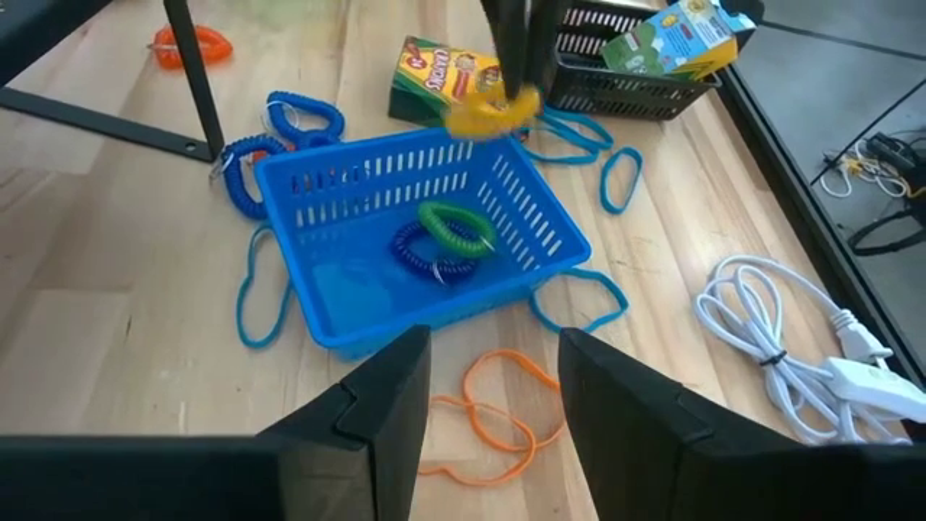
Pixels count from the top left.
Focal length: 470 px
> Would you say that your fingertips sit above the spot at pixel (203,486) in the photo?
Yes.
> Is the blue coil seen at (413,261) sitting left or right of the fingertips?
Left.
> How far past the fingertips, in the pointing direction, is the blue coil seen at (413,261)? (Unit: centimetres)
Roughly 16.9 cm.
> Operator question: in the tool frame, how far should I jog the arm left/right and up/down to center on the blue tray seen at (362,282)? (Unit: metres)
0.068 m left, then 0.053 m down.
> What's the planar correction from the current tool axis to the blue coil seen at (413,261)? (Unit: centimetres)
3.8 cm left, then 4.2 cm down.
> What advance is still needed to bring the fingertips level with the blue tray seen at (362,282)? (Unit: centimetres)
Roughly 16.0 cm.
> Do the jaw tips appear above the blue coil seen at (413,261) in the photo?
No.
